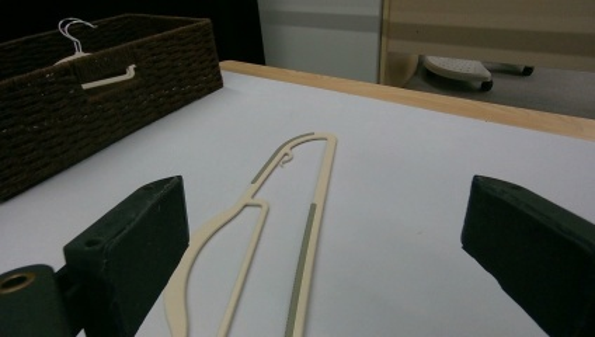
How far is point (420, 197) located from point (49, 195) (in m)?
0.425

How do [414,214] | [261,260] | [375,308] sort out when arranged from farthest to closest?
[414,214] > [261,260] > [375,308]

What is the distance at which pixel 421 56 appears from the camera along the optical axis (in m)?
1.910

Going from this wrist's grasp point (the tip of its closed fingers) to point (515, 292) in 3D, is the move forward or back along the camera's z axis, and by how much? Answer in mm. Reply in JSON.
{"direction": "back", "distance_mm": 36}

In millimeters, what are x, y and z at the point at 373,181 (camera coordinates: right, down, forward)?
(82, 14, 325)

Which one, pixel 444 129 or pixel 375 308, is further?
pixel 444 129

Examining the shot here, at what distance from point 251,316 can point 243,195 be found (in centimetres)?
13.3

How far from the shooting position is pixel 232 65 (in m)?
0.699

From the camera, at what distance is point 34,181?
0.381m

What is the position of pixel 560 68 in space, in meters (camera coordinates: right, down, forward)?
(0.986, -0.374, 1.133)

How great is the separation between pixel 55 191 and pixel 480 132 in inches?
20.73

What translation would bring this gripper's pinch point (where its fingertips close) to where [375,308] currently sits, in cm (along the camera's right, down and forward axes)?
(4.8, 9.5, 10.7)

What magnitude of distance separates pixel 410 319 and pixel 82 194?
0.376m

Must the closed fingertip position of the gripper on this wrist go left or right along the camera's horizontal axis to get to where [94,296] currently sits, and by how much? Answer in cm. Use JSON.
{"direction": "left", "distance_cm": 4.9}

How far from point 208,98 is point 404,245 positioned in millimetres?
418

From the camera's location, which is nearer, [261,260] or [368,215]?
[261,260]

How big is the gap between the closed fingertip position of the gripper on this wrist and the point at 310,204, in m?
0.199

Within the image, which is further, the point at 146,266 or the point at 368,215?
the point at 368,215

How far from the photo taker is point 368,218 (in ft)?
0.941

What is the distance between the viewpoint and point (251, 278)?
249mm

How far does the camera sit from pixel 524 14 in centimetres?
111.0

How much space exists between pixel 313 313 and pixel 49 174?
387 mm

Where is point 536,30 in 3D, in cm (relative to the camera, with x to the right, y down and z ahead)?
(88.0, -50.7, 111.1)

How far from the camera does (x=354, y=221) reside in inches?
11.25

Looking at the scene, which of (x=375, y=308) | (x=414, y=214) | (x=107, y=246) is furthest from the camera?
(x=414, y=214)

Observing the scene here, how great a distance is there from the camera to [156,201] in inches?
2.99

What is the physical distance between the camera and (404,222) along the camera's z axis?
0.278 metres
